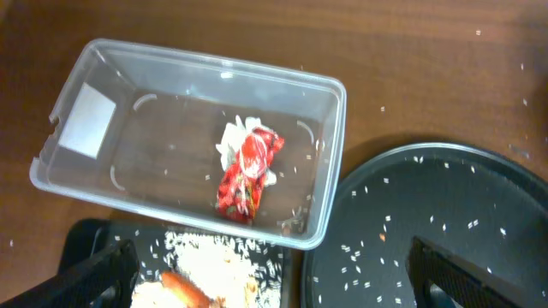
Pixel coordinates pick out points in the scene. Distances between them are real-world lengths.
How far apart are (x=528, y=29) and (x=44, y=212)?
0.782 metres

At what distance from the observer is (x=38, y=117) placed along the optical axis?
42.2cm

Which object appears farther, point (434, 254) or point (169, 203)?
point (169, 203)

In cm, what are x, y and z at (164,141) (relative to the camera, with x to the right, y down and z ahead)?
(-16.0, -1.9, 40.5)

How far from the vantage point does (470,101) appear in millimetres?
411

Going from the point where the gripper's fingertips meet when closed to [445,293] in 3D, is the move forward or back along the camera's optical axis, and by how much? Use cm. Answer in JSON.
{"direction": "back", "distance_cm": 1.9}

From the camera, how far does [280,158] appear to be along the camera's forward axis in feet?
1.292

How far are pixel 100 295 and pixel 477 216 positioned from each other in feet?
1.394

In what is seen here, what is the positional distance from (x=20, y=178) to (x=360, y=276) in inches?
19.41

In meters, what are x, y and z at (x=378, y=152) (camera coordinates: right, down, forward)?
(0.146, -0.003, 0.393)

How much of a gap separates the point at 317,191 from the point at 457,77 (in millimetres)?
293

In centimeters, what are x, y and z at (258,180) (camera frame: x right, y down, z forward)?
(-2.1, 3.2, 35.5)

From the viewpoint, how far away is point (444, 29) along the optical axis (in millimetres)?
446

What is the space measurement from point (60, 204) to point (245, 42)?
1.187 feet

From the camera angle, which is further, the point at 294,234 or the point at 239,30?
the point at 239,30

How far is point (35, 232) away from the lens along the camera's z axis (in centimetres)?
37.7

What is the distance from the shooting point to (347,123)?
15.99 inches

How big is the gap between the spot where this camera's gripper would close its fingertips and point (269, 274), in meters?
0.283

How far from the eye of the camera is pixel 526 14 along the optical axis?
44.9 centimetres

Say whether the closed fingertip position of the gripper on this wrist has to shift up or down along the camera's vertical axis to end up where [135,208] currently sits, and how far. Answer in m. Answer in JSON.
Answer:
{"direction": "down", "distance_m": 0.024}

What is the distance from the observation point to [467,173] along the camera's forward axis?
14.77 inches

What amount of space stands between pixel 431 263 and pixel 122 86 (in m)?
0.441

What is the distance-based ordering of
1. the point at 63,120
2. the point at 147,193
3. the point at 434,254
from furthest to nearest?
the point at 147,193, the point at 63,120, the point at 434,254

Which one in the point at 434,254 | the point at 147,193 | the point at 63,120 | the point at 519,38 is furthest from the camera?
the point at 519,38

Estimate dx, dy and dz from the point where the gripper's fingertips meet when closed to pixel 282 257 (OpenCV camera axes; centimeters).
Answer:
(1.1, 9.8, 26.2)

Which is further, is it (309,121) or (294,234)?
(309,121)

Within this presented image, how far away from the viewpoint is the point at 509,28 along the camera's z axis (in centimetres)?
44.3
